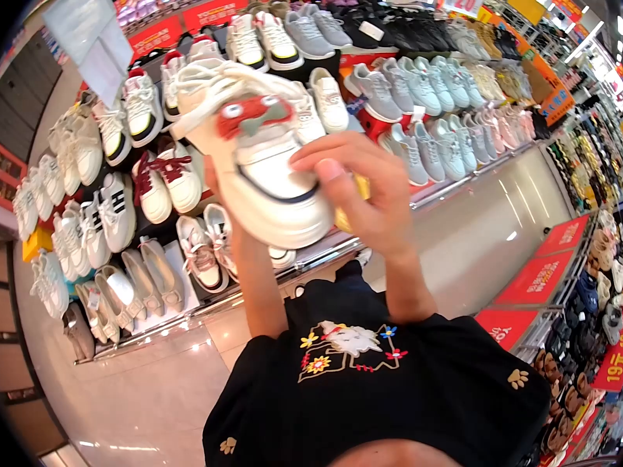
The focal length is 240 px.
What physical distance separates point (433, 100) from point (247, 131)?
0.849 meters

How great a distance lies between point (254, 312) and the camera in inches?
14.40

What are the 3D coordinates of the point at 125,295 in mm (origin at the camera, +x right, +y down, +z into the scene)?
(-594, 195, 570)

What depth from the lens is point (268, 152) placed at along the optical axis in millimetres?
179

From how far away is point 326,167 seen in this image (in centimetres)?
15.8

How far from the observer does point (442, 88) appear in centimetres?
69.8

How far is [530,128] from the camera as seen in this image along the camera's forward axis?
88.4 centimetres

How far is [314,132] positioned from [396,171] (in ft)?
1.693

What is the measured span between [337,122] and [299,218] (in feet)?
1.846

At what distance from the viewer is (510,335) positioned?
0.893 meters

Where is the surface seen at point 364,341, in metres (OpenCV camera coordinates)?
(0.074, 0.158, 0.319)

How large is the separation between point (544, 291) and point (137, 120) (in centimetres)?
222.7

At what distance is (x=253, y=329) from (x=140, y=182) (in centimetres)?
46.9

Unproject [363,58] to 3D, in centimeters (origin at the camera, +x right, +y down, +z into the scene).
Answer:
(18.3, -66.0, 70.9)

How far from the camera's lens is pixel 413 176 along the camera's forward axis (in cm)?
73.8

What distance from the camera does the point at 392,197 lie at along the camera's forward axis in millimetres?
171

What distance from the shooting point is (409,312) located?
0.326 m
